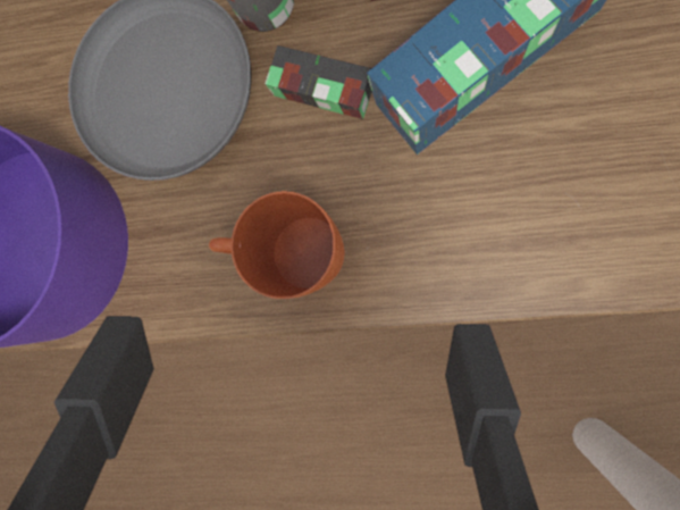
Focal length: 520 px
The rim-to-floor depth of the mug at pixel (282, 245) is 78mm.
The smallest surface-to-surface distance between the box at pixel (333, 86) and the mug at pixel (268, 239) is 88mm.
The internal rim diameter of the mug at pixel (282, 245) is 73mm.
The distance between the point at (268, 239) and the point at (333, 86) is 134mm.
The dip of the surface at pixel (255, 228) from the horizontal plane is 86 deg.
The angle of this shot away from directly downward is 11 deg.
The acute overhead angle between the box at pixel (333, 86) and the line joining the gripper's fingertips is 17 deg.
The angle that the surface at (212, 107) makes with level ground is 0 deg.
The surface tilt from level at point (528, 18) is 0 deg.
